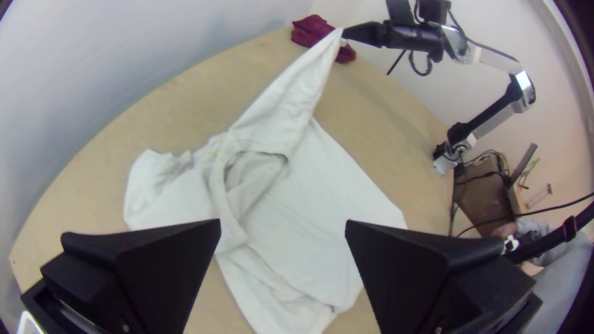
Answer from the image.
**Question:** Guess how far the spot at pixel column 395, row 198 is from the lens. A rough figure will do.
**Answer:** 407 mm.

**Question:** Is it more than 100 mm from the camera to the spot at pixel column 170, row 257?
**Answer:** No.

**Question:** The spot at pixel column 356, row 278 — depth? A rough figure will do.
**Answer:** 309 mm.

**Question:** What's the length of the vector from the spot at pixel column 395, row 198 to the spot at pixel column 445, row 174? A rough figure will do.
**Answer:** 275 mm.

